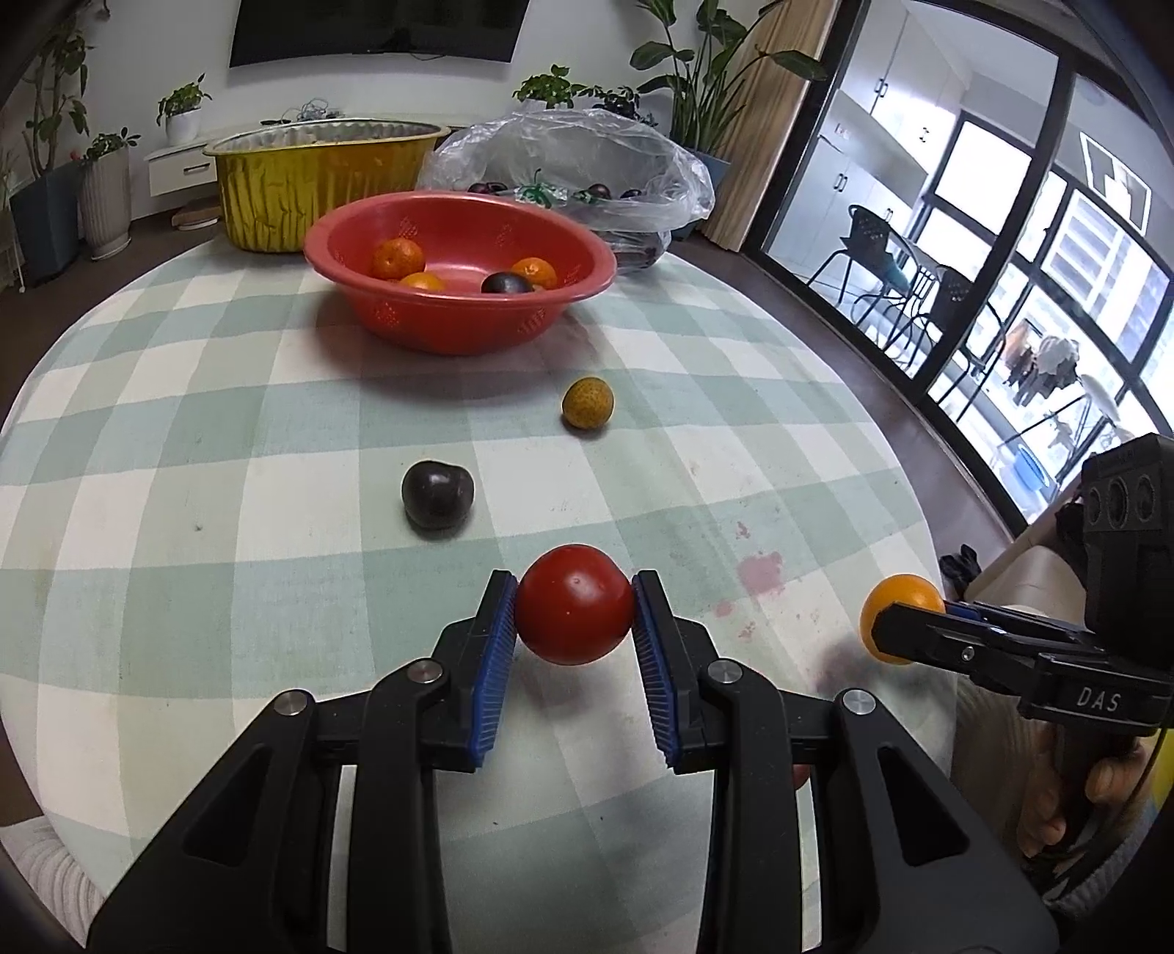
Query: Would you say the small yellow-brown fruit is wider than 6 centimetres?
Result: nope
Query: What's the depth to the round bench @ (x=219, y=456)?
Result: about 16.3 centimetres
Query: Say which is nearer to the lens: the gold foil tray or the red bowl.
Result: the red bowl
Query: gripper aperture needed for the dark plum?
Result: about 2.8 centimetres
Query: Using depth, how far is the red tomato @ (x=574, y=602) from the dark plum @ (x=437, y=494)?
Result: about 8.0 centimetres
